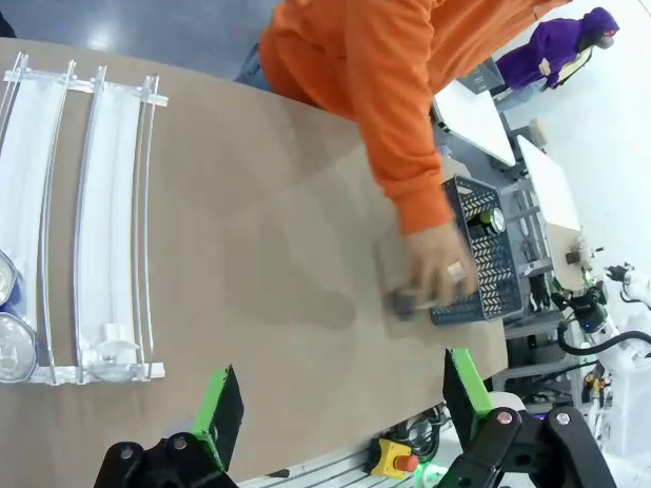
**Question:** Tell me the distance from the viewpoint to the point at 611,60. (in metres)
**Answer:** 2.553 m

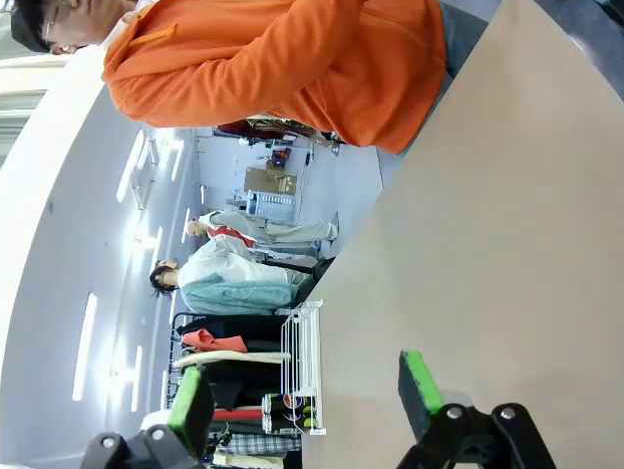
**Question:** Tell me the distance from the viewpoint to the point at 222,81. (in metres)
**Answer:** 0.553 m

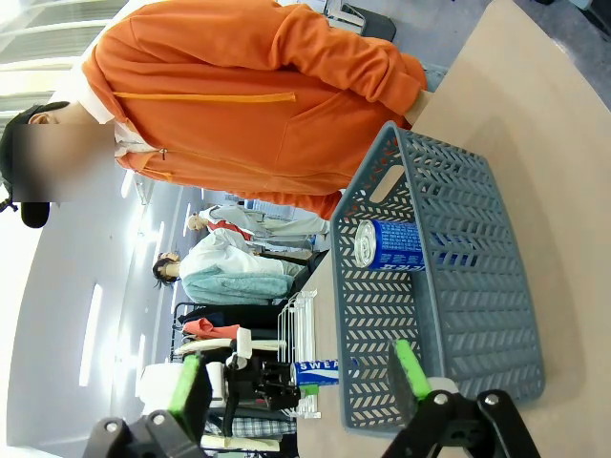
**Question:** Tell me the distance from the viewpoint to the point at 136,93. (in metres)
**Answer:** 0.522 m

